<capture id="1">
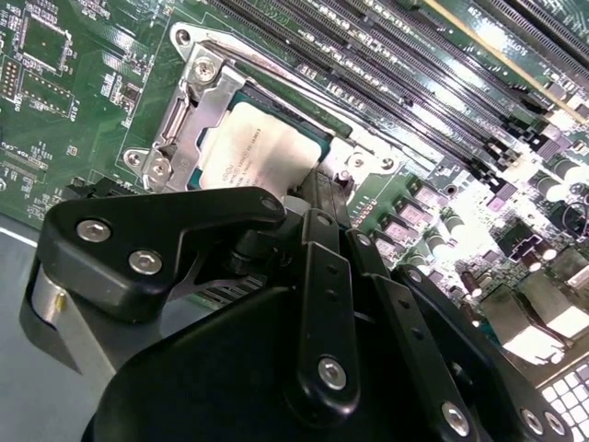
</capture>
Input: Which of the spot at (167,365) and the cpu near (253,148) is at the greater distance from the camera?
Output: cpu near (253,148)
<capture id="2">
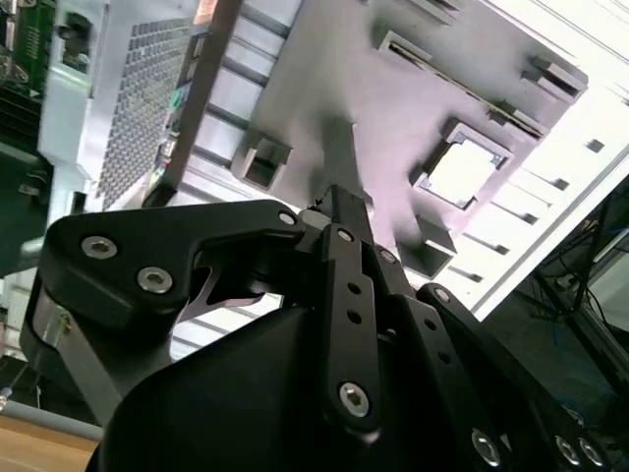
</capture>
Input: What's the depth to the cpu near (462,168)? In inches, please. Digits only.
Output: 12
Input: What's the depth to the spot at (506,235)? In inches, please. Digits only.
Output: 15
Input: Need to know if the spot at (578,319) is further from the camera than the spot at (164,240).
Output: yes
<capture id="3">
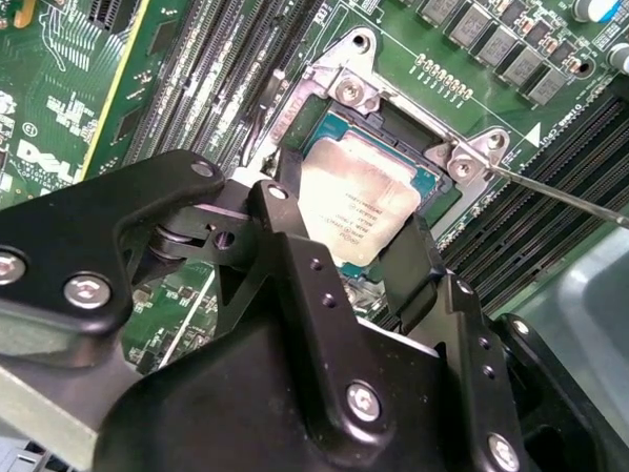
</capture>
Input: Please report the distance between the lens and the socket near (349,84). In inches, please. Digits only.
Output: 5
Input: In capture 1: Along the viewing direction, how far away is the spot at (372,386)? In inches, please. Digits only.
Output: 3
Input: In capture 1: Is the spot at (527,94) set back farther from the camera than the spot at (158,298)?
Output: yes
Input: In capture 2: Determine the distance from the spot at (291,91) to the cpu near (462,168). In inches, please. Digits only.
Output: 6
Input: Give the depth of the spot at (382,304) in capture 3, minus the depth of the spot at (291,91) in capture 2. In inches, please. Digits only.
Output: -5
